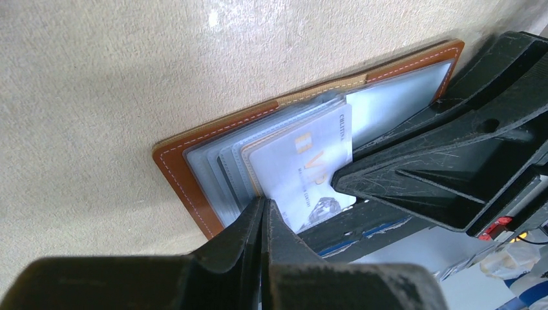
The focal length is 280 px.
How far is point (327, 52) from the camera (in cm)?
11.8
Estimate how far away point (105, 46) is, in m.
0.08
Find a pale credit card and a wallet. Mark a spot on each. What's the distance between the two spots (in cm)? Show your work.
Pale credit card: at (295, 161), depth ~ 13.8 cm
Wallet: at (444, 51), depth ~ 13.8 cm
Gap in the image plane ~ 9.3 cm
Depth gap = 13.8 - 13.8 = 0.0 cm
Total distance = sqrt(gap in the image plane**2 + depth gap**2) = sqrt(9.3**2 + 0.0**2) = 9.3 cm
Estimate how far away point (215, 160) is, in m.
0.12
